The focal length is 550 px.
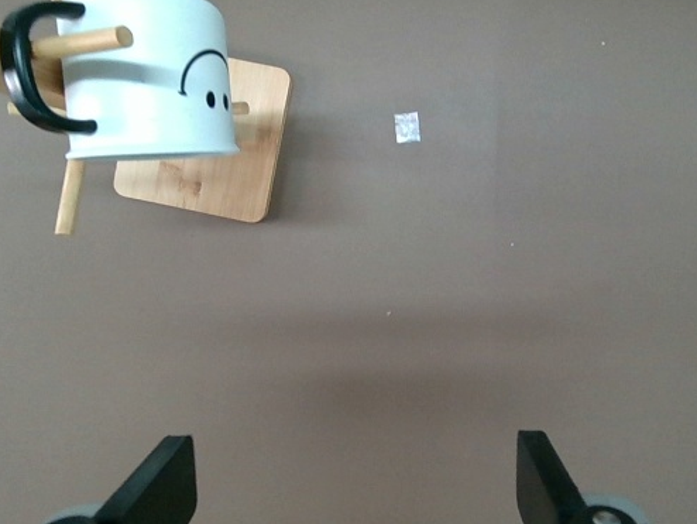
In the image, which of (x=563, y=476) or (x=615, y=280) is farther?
(x=615, y=280)

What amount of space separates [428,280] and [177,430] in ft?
1.04

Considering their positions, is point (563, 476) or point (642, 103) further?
point (642, 103)

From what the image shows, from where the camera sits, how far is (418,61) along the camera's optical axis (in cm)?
54.4

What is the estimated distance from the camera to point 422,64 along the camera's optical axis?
54.4 cm

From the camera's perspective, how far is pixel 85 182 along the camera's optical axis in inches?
23.45

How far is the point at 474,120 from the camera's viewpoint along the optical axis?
1.788 ft

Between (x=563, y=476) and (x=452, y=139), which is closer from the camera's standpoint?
(x=563, y=476)

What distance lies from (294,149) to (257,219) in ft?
0.27

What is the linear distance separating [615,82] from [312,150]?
1.042 ft

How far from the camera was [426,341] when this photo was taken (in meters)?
0.57

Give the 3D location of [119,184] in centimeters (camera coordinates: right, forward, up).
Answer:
(-23.7, 58.3, 8.1)

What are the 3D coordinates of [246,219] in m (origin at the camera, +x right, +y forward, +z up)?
(-0.104, 0.572, 0.044)

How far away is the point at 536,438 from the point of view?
14.0 cm

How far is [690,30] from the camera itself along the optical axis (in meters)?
0.51

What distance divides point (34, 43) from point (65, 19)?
1.08 inches

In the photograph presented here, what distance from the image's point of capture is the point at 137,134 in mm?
289
